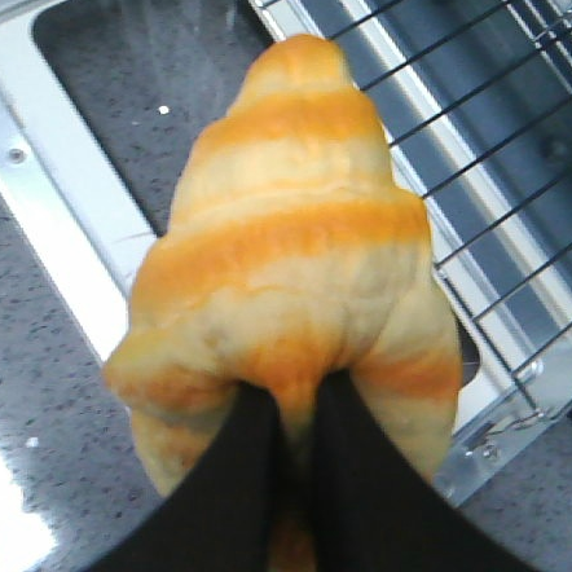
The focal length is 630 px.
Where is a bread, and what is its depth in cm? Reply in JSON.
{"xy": [287, 277], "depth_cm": 10.6}
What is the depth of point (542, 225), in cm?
28.5
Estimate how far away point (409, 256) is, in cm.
11.7
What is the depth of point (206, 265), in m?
0.112
